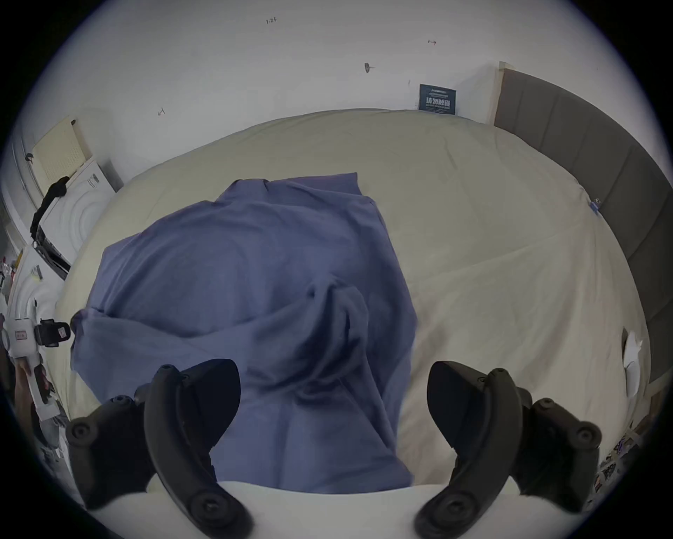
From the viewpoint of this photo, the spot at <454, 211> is 22.3 cm away.
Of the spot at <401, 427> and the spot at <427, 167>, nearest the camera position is the spot at <401, 427>.
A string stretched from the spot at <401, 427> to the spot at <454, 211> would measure 24.5 cm.
